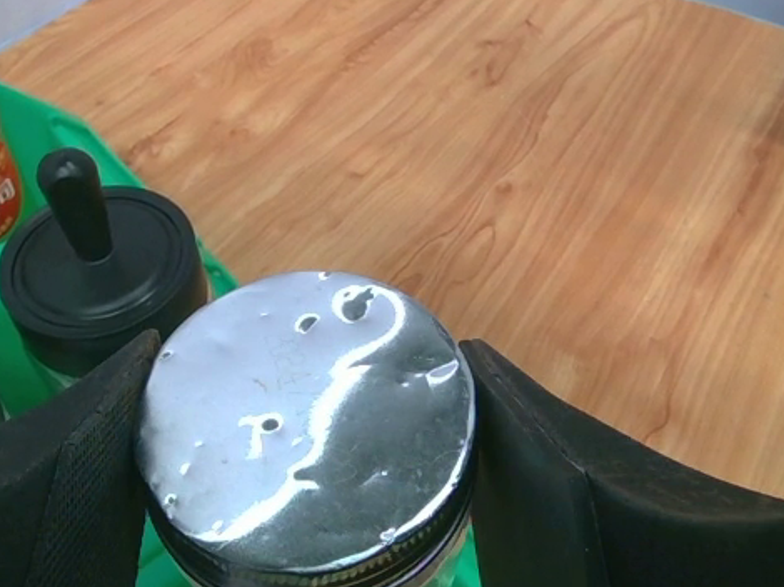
- Left/right offset of the silver-lidded jar with respect to the end effector? Use millimetres. Use a full sentence.
- Centering the tool tip on the silver-lidded jar calls for a sideways translation of 2 millimeters left.
